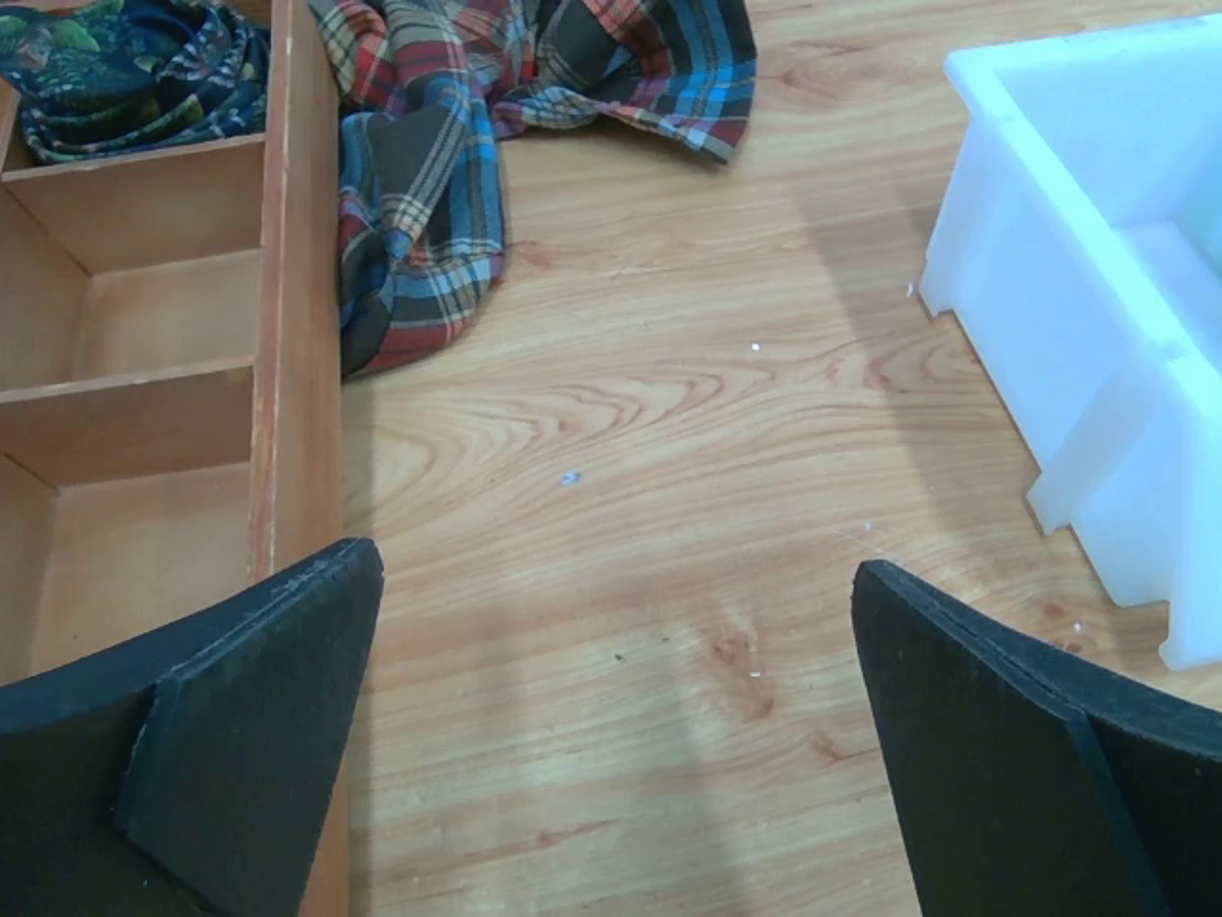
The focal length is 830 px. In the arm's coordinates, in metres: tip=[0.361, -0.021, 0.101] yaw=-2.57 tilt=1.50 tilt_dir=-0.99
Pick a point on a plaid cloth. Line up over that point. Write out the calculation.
Plaid cloth: pixel (461, 71)
Where the gripper would land: (643, 731)
Error right in the picture ≈ -0.068 m
Error up in the picture ≈ 0.232 m
Picture right, in the arm's axes = (cos(yaw), sin(yaw)) = (cos(-2.57), sin(-2.57)) = (-0.841, -0.541)
Picture up, in the arm's axes = (-sin(yaw), cos(yaw)) = (0.541, -0.841)
Move = error right * picture right + error up * picture up = -0.068 * (-0.841, -0.541) + 0.232 * (0.541, -0.841) = (0.183, -0.158) m
Target = tip + move = (0.361, -0.021) + (0.183, -0.158) = (0.544, -0.179) m
Length of the move = sqrt(0.183^2 + (-0.158)^2) = 0.242 m
Lined up already (within 0.02 m)? 0.242 >= 0.02, so no
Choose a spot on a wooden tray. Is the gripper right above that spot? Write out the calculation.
Wooden tray: pixel (41, 511)
Where the gripper would land: (643, 731)
Error right in the picture ≈ -0.177 m
Error up in the picture ≈ 0.054 m
Picture right, in the arm's axes = (cos(yaw), sin(yaw)) = (cos(-2.57), sin(-2.57)) = (-0.841, -0.541)
Picture up, in the arm's axes = (-sin(yaw), cos(yaw)) = (0.541, -0.841)
Move = error right * picture right + error up * picture up = -0.177 * (-0.841, -0.541) + 0.054 * (0.541, -0.841) = (0.178, 0.050) m
Target = tip + move = (0.361, -0.021) + (0.178, 0.050) = (0.539, 0.029) m
Length of the move = sqrt(0.178^2 + 0.050^2) = 0.185 m
Lined up (within 0.02 m)? 0.185 >= 0.02, so no
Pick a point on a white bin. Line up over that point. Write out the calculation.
White bin: pixel (1169, 258)
Where the gripper would land: (643, 731)
Error right in the picture ≈ 0.195 m
Error up in the picture ≈ 0.173 m
Picture right, in the arm's axes = (cos(yaw), sin(yaw)) = (cos(-2.57), sin(-2.57)) = (-0.841, -0.541)
Picture up, in the arm's axes = (-sin(yaw), cos(yaw)) = (0.541, -0.841)
Move = error right * picture right + error up * picture up = 0.195 * (-0.841, -0.541) + 0.173 * (0.541, -0.841) = (-0.070, -0.251) m
Target = tip + move = (0.361, -0.021) + (-0.070, -0.251) = (0.291, -0.272) m
Length of the move = sqrt((-0.070)^2 + (-0.251)^2) = 0.261 m
Lined up already (within 0.02 m)? 0.261 >= 0.02, so no
